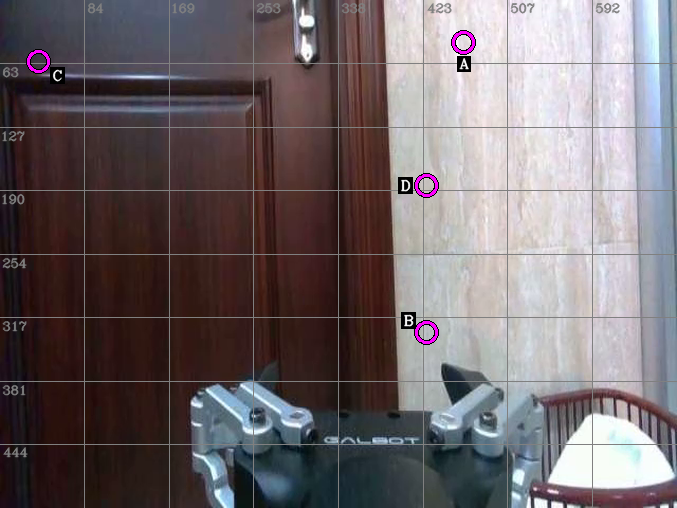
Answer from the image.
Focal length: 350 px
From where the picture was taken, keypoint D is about 57.8 cm away.
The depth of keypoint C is 56.6 cm.
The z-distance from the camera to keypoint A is 59.3 cm.
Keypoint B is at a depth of 57.4 cm.
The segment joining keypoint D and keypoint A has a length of 20.0 cm.
